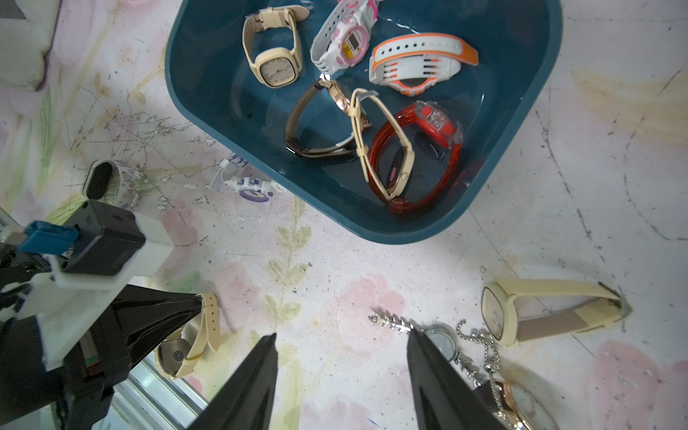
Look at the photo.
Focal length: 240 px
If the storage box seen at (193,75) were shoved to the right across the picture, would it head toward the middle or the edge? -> the middle
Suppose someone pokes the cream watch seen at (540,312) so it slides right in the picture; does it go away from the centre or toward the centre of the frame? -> away from the centre
